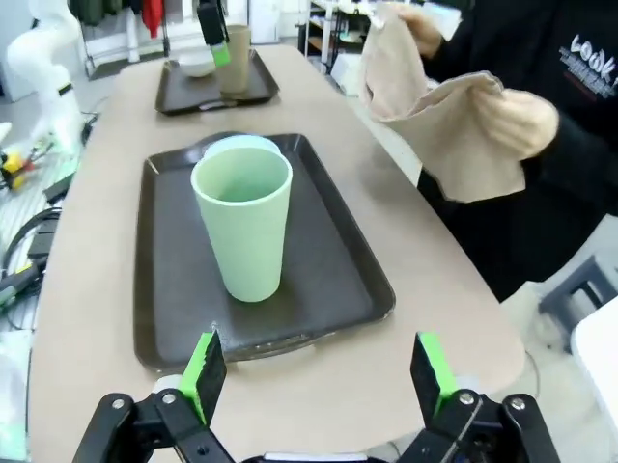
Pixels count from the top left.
Please report how much more distance separates the camera from the surface at (513, 260) than from the surface at (473, 427). Answer in a sentence.
The surface at (513, 260) is 44.5 centimetres farther back.
Compare the depth of the surface at (209, 276) and the surface at (121, 104). Which is farther? Tell me briefly.
The surface at (121, 104), by depth.
Can you tell if the surface at (156, 47) is more than 100 centimetres away from the camera? True or false?
true
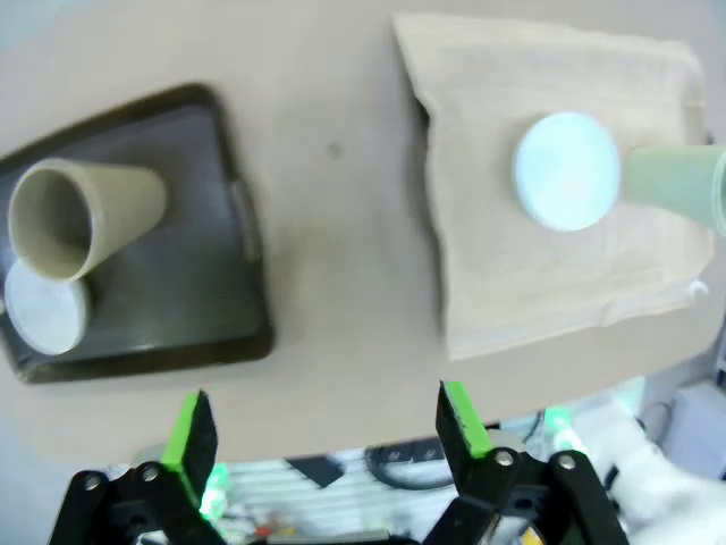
Please report how much more distance separates the camera from the surface at (148, 91) than from the surface at (483, 466). Answer in a sentence.
The surface at (148, 91) is 25.7 centimetres farther back.
Compare the depth of the surface at (193, 274) and the surface at (414, 429). Which is farther? Tell me briefly.
The surface at (414, 429), by depth.
Can you tell if the surface at (323, 337) is more than 20 centimetres away from the camera? True or false?
true
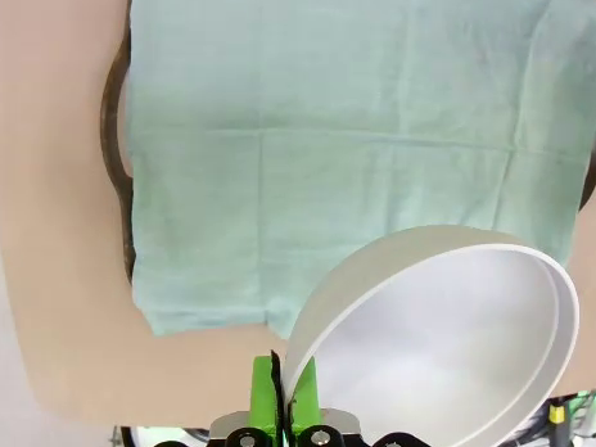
Please report how much more distance separates the camera from the surface at (411, 158) than from the surface at (434, 388). Answer in a sentence.
The surface at (411, 158) is 19.3 centimetres farther back.
Compare the depth of the surface at (57, 298) and the surface at (58, 91). Which is farther? Tell me briefly.
The surface at (57, 298), by depth.
Can you tell if the surface at (262, 114) is more than 24 centimetres away from the camera? True or false?
true
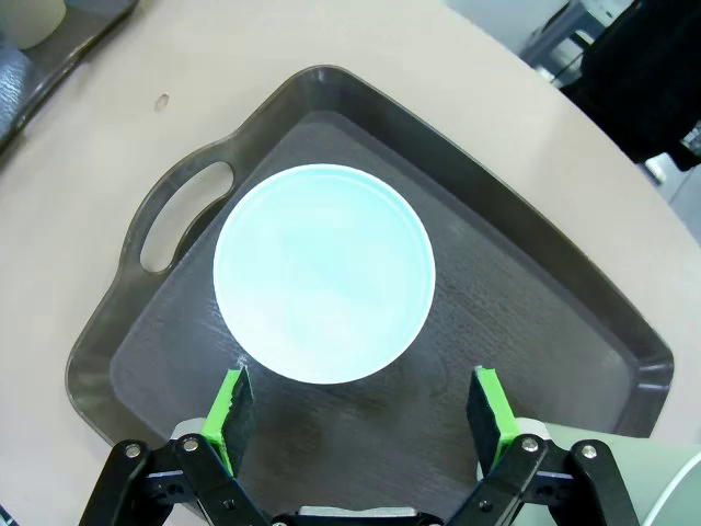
Please report how much more distance separates the camera from the surface at (449, 210) than from the surface at (349, 352). Answer in a sentence.
The surface at (449, 210) is 7.9 centimetres farther back.
Compare the depth of the surface at (253, 443) and the surface at (213, 83). Which is farther? Tell me briefly.
The surface at (213, 83), by depth.
Can you tell if the surface at (625, 252) is more than 40 centimetres away from the camera? True or false?
false
